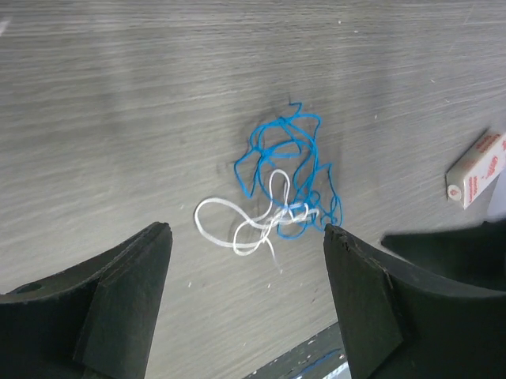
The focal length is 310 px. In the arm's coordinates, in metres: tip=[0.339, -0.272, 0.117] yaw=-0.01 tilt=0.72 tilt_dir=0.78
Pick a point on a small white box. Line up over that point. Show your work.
Small white box: at (477, 167)
Going straight down, the gripper lands at: (175, 171)
Offset right in the image ≈ 0.425 m
Offset up in the image ≈ -0.061 m
Image right, in the arm's axes = (cos(yaw), sin(yaw)) = (cos(-0.01), sin(-0.01)) = (1.000, -0.010)
Image up, in the arm's axes = (-sin(yaw), cos(yaw)) = (0.010, 1.000)
Move = offset right × image right + offset up × image up = 0.425 × (1.000, -0.010) + (-0.061) × (0.010, 1.000) = (0.424, -0.065) m
Goal = tip + move = (0.339, -0.272) + (0.424, -0.065) = (0.763, -0.337) m
Distance to move = √(0.424² + (-0.065)²) = 0.429 m
Lined up to begin with (within 0.02 m)? 0.429 ≥ 0.02, so no
